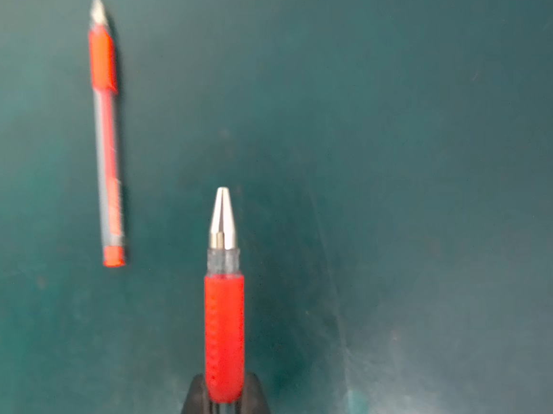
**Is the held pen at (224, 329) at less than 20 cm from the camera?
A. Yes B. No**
A

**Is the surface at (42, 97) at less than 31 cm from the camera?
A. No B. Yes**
B

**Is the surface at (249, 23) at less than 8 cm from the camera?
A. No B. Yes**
A

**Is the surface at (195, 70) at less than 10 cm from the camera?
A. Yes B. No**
B

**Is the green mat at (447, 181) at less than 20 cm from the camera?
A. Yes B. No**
A

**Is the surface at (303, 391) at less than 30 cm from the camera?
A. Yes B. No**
A

